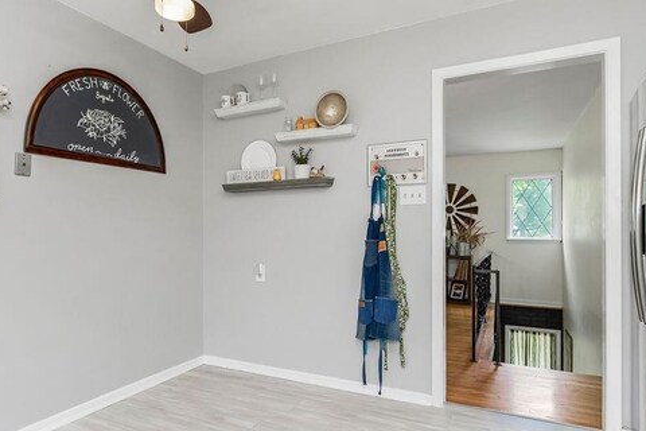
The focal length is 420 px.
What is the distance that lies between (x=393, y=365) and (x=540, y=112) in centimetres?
365

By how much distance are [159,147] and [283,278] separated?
140 cm

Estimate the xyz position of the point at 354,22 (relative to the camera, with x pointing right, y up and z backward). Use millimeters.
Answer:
(204, 1305, -2883)

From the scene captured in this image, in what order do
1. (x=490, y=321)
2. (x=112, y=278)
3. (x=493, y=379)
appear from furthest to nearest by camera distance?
1. (x=490, y=321)
2. (x=493, y=379)
3. (x=112, y=278)

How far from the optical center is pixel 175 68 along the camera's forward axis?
3.38 meters

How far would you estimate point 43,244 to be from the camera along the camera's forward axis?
2.36 metres

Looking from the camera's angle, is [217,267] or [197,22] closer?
[197,22]

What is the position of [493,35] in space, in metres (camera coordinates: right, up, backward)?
(1.07, 1.13, -2.75)

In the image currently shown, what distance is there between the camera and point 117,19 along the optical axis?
8.88ft

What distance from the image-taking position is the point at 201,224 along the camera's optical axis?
3.64 metres

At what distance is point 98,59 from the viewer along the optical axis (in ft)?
8.93

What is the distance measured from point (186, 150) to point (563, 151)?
6348 mm

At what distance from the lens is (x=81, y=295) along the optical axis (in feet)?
8.45

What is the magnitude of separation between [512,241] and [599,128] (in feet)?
12.7

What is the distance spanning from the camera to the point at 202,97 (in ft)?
12.1

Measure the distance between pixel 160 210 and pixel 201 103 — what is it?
3.56ft

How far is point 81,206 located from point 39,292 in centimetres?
58

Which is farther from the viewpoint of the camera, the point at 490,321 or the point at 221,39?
the point at 490,321

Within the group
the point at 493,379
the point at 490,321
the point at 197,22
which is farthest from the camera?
the point at 490,321

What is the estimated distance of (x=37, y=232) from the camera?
7.65 feet

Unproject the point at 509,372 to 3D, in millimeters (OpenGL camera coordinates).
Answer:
(1499, -1274, -3494)

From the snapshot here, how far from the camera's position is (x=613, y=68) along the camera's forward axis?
8.10 feet

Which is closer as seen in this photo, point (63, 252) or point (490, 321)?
point (63, 252)
